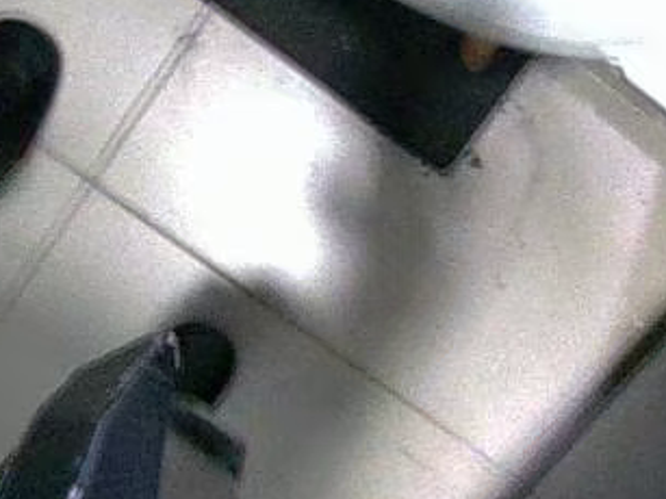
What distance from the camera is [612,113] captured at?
25.76 inches

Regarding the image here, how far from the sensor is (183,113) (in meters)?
0.650

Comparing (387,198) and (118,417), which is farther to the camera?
(387,198)

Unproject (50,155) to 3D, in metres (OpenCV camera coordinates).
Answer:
(-0.209, -0.070, 0.654)

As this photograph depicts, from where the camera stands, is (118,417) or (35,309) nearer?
(118,417)

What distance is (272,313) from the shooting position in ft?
2.221

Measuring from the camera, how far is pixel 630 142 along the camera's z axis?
25.85 inches

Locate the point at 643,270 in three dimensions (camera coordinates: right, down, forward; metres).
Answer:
(0.239, 0.016, 0.664)

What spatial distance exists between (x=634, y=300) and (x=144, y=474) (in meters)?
0.624

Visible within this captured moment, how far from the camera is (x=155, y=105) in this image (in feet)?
2.131

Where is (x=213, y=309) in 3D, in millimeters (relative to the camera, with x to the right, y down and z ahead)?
(-92, 45, 675)

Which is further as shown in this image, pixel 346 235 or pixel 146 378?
pixel 346 235

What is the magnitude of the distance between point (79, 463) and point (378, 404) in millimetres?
603

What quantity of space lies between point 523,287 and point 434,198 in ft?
0.317

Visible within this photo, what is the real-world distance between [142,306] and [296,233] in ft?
0.423

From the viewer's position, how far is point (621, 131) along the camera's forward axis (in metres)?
0.656

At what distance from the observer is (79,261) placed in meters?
0.658

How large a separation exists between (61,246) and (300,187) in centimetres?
18.3

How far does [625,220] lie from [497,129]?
121 mm

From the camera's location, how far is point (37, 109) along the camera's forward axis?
2.047 feet

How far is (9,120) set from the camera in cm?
60.8
